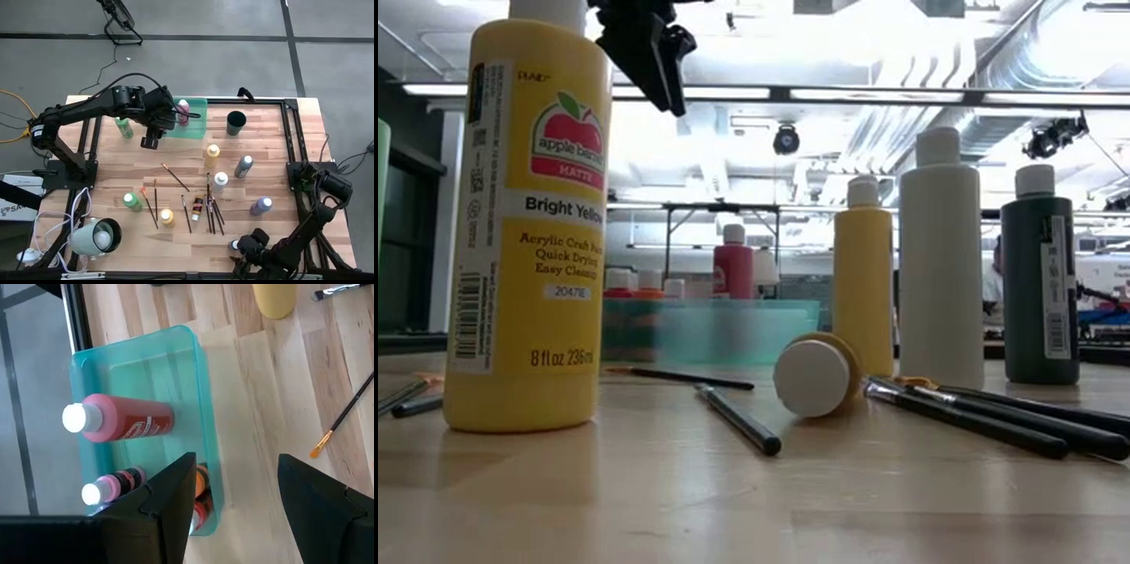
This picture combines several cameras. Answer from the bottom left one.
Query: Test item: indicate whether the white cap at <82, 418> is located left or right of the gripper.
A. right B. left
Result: B.
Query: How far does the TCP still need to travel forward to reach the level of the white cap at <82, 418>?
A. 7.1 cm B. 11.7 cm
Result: B.
